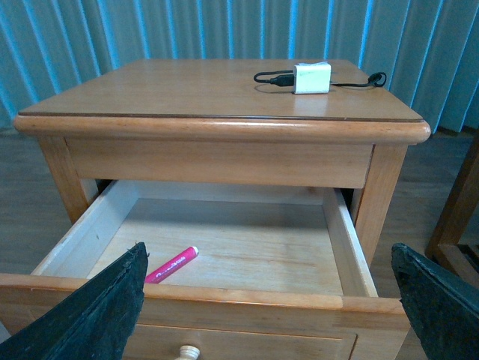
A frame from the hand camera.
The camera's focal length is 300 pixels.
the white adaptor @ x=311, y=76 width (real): 48 mm
